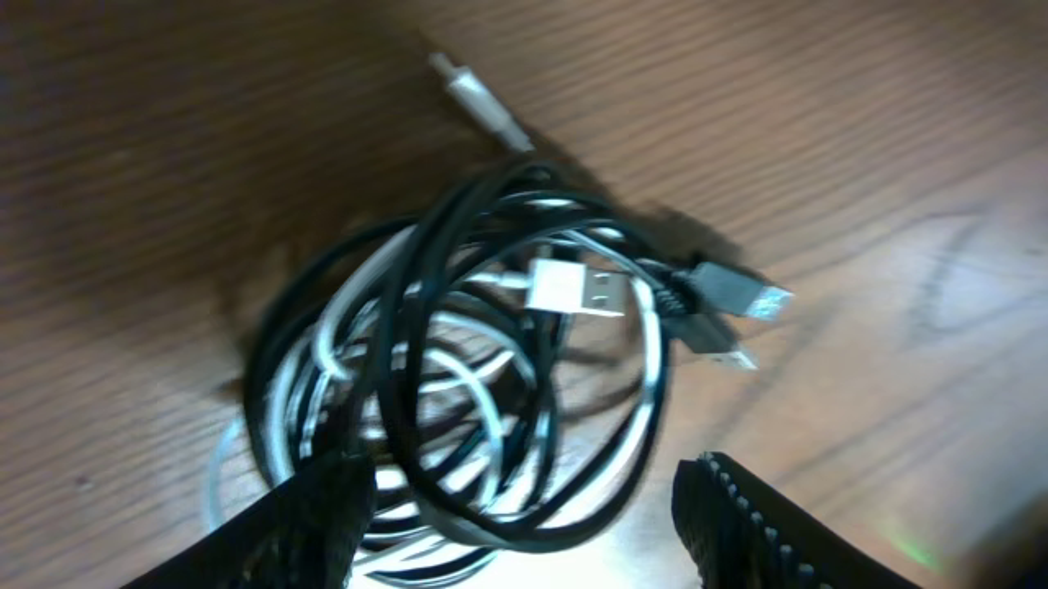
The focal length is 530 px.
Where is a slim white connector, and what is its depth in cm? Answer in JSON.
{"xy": [475, 100], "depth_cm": 13.9}
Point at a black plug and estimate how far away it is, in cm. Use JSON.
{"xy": [739, 301], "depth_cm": 16.1}
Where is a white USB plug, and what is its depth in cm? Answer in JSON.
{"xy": [564, 293], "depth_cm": 14.2}
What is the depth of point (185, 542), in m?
0.138
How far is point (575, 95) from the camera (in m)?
0.154
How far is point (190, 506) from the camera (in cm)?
13.7
